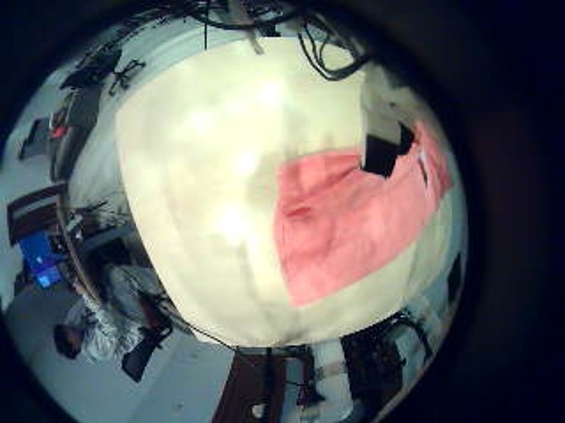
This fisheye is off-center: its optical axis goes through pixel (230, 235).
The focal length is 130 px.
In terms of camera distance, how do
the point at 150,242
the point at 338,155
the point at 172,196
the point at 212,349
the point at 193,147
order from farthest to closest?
the point at 212,349 > the point at 150,242 > the point at 172,196 > the point at 193,147 > the point at 338,155

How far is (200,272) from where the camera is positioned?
0.879ft

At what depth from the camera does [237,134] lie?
16.7 cm

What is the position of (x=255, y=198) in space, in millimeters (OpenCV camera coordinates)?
(37, -55, 193)

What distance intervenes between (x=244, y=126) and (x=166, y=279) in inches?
14.33

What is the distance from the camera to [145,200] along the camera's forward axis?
0.807ft

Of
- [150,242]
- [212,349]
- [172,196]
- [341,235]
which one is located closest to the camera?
[341,235]

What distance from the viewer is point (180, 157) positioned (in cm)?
19.9

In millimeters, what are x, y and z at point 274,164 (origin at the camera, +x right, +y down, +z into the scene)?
(62, -100, 170)

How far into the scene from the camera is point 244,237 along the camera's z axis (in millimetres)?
218

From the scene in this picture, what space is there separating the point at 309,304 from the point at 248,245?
18.5 centimetres

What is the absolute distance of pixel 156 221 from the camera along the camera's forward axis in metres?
0.255

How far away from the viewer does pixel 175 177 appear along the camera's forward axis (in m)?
0.213

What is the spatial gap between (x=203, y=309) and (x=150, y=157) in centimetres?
37.0

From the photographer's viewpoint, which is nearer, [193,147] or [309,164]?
[309,164]

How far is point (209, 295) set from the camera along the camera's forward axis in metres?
0.285

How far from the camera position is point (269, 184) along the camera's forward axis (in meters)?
0.181

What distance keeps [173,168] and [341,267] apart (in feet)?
1.046

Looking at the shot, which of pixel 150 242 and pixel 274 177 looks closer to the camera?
pixel 274 177

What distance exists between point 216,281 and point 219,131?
0.901 feet

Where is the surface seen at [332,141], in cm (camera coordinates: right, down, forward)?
(14.9, -13.6, 13.5)

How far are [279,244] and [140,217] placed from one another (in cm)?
29.7

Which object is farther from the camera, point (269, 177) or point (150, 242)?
point (150, 242)
